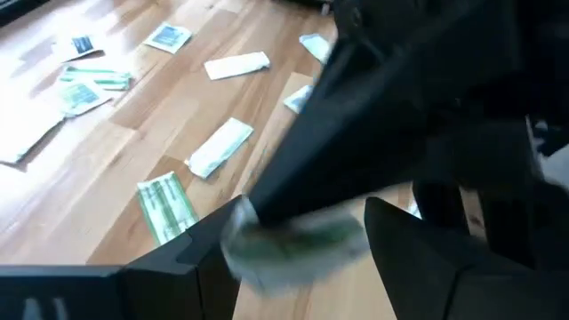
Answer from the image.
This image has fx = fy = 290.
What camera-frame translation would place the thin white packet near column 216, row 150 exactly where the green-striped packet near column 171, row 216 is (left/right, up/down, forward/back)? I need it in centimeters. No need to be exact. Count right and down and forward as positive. [-3, +6, -5]
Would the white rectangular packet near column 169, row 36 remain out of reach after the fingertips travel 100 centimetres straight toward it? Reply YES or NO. NO.
